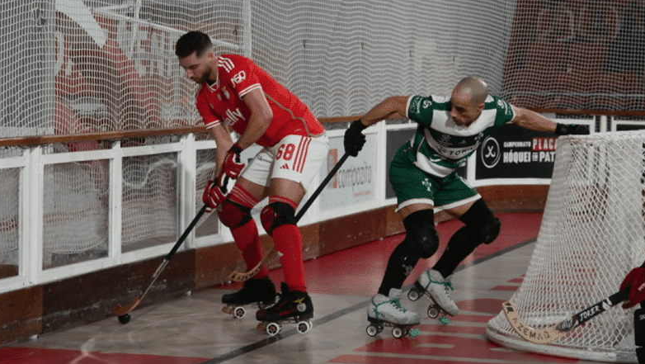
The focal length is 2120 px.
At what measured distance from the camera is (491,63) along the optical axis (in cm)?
2493

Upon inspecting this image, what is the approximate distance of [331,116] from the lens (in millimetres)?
18561

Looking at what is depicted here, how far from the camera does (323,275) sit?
15.8 metres

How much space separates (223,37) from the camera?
15.6 m

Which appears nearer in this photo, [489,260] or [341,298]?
[341,298]

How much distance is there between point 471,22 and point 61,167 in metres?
12.6

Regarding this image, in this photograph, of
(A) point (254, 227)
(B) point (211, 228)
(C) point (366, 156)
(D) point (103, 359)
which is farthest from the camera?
(C) point (366, 156)

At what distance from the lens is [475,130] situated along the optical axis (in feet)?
36.7

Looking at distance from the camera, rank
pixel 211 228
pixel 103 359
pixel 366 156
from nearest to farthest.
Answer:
pixel 103 359
pixel 211 228
pixel 366 156

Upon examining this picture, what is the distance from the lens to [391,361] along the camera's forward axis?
10336 millimetres

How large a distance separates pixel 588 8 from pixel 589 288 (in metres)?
16.3

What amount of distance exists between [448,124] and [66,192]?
2395mm

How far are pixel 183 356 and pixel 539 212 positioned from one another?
1448 centimetres

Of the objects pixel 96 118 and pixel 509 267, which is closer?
pixel 96 118

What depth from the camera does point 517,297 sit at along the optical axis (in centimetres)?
1157

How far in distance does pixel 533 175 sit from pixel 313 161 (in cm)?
1312

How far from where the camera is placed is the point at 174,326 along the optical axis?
12.0 m

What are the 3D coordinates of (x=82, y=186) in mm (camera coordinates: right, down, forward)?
(-1412, 29, 12410)

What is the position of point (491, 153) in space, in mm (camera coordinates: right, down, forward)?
(1967, -327, 24690)

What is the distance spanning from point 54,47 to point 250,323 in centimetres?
194

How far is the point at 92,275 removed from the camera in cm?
1231

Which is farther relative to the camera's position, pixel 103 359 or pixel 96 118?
pixel 96 118

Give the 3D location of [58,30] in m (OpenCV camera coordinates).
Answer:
(-1.52, -0.87, 12.19)
